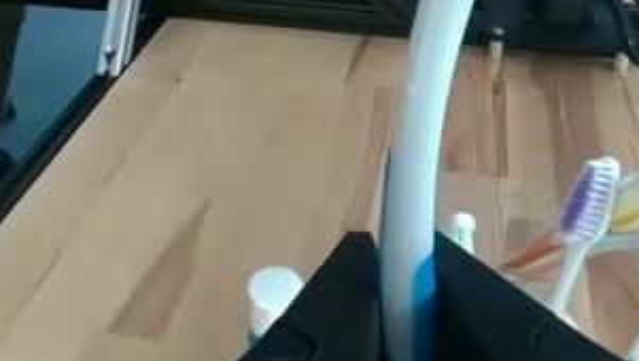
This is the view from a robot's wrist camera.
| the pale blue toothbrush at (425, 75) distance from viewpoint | 8.3cm |
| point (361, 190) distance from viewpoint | 45.8cm |
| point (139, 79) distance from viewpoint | 56.1cm |
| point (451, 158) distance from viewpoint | 48.2cm |
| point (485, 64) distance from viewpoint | 57.3cm |
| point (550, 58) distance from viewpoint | 58.1cm |
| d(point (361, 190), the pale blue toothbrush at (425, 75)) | 37.6cm |
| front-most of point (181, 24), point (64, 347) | Point (64, 347) |
